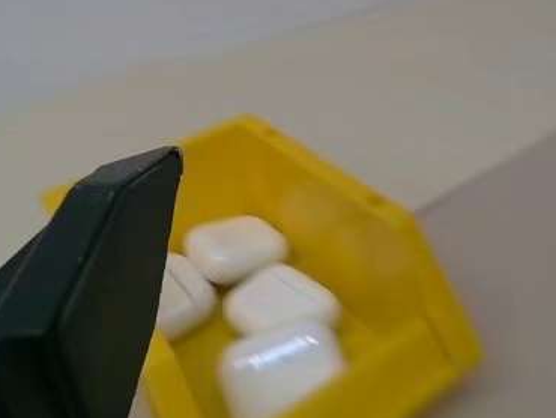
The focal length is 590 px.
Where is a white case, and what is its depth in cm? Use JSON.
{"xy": [277, 295], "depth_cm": 26.4}
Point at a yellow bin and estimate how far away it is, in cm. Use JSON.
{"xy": [410, 343], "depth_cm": 21.3}
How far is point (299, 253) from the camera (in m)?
0.297
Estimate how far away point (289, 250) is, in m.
0.303
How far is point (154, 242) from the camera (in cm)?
8.6
